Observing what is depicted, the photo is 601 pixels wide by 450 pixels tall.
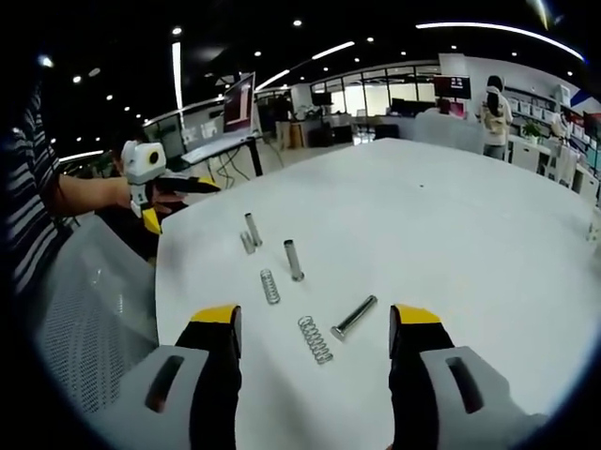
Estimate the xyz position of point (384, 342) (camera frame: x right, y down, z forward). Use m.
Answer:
(0.072, 0.115, 0.153)

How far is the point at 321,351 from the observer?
15.9 centimetres

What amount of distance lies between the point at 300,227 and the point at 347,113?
5.564 metres

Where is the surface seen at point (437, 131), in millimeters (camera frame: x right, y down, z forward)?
(725, -508, 868)

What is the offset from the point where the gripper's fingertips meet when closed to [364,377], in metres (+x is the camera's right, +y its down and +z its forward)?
(0.044, 0.073, 0.002)

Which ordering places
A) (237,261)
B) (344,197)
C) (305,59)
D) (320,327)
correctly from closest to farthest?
(320,327)
(237,261)
(344,197)
(305,59)

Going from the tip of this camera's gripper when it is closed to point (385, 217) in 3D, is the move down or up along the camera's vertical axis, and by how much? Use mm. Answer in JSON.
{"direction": "up", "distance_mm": 70}

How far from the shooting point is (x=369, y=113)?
4.874 metres

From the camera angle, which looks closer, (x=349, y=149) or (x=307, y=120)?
(x=349, y=149)

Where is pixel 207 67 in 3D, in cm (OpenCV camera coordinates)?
(-270.1, -411.4, 355.4)

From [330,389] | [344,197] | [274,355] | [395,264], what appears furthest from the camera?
[344,197]

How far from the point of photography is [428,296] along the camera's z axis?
18.4cm

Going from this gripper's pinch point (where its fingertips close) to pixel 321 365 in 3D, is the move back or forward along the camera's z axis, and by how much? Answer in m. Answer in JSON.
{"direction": "forward", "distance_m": 0.020}

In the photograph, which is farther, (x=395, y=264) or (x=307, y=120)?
(x=307, y=120)

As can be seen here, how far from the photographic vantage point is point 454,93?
2.240m

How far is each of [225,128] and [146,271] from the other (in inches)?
29.63

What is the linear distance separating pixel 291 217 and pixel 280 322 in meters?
0.235

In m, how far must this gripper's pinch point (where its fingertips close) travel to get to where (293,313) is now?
0.089

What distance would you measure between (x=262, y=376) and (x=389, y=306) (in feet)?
0.486

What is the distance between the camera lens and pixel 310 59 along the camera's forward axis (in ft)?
14.020

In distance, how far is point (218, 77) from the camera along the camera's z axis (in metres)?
3.999

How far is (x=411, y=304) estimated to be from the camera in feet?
0.599

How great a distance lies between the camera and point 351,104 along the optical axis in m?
5.032

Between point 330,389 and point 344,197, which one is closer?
point 330,389

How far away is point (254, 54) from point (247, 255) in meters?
5.671

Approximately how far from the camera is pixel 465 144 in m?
0.749

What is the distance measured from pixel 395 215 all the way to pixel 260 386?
33.6cm
